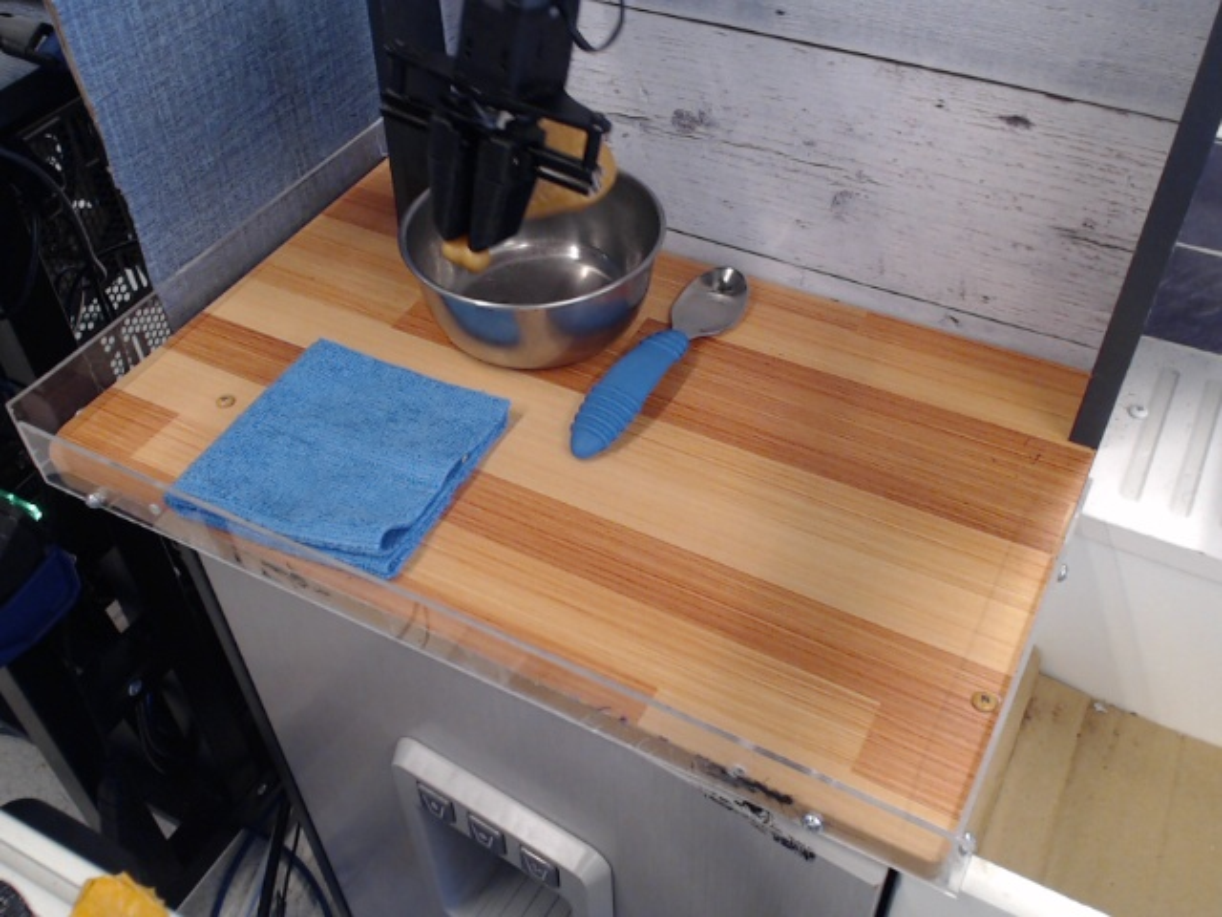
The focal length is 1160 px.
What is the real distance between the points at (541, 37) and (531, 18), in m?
0.01
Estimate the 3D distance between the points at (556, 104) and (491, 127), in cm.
3.3
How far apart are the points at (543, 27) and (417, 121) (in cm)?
6.9
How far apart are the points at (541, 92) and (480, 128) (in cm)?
2.9
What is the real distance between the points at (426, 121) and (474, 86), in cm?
3.5
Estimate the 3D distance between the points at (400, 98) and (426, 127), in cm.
1.6
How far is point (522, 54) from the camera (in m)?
0.45
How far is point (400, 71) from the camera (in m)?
0.48
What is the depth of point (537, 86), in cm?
46.5
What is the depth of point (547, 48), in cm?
45.9
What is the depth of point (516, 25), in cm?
43.7
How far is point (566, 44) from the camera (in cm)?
47.2
